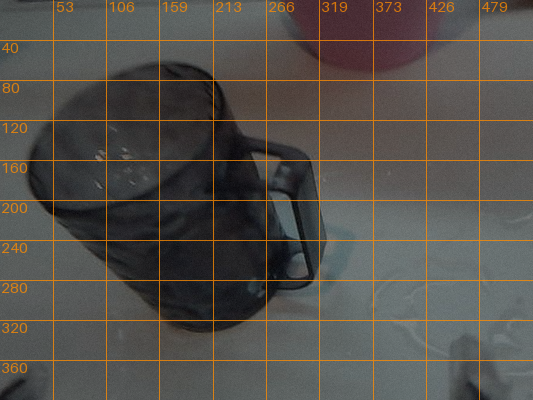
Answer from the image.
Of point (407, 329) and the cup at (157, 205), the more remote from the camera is point (407, 329).
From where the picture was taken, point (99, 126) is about 228 mm away.
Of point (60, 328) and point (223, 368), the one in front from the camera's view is point (223, 368).
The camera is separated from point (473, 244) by 234 mm.
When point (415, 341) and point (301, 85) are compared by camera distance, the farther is point (301, 85).
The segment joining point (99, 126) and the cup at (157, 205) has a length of 67 mm.
